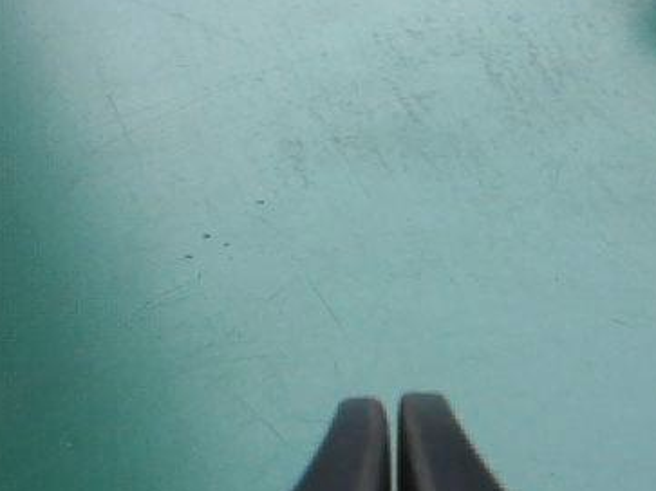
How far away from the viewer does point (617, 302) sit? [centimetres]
35.4
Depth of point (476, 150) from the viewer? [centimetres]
42.1
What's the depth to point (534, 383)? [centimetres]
33.2
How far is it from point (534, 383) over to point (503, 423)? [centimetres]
2.1
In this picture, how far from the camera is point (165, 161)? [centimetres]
43.6
